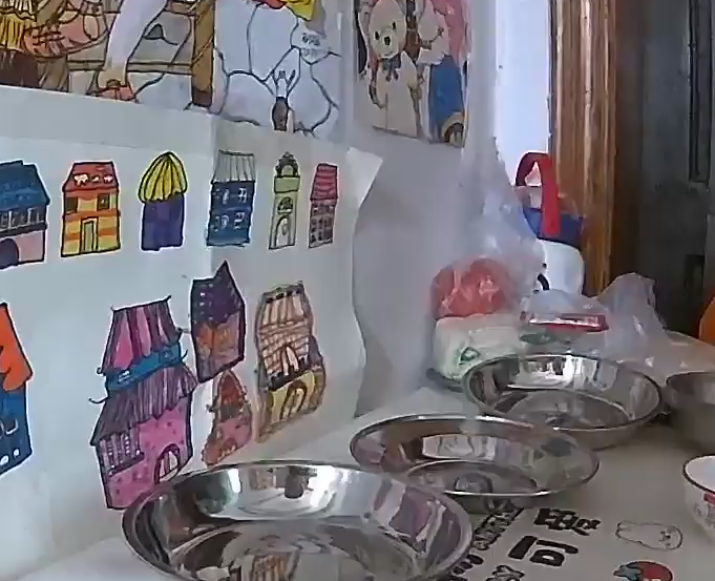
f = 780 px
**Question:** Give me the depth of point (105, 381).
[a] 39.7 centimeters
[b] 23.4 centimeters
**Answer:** a

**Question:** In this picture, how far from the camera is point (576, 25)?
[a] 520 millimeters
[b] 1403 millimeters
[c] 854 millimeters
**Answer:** c

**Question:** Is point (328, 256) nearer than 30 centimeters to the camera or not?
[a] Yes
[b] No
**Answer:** b

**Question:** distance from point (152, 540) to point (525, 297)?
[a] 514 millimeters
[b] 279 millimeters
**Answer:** a

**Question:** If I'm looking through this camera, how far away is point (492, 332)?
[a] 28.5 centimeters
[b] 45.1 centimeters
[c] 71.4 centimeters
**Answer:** c

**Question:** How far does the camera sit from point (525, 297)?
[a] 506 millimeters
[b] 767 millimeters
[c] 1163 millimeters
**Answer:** b

